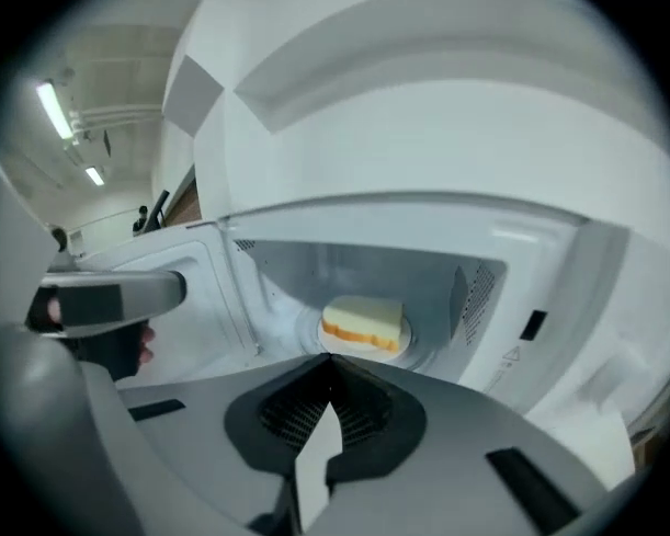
* **the surface at <203, 294> camera distance:** 19.4 cm
* **the surface at <446, 183> z distance from camera:** 30.8 cm
* **distance camera to the round turntable plate located at <316, 335>:** 26.9 cm
